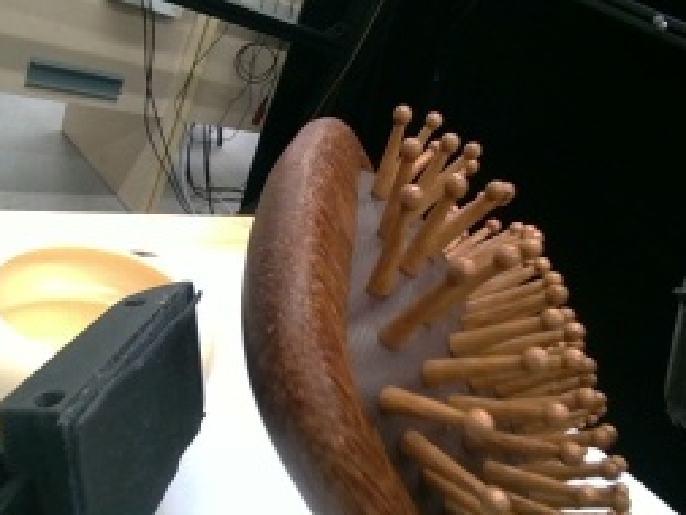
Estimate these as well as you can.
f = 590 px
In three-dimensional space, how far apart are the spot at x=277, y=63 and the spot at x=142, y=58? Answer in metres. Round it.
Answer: 0.4 m
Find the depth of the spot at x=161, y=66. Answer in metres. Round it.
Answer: 1.5 m
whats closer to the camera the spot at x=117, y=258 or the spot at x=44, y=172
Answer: the spot at x=117, y=258
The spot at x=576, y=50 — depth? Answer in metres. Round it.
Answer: 1.2 m
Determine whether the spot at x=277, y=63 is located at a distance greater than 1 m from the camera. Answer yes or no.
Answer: yes
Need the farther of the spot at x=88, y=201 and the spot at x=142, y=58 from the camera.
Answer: the spot at x=88, y=201
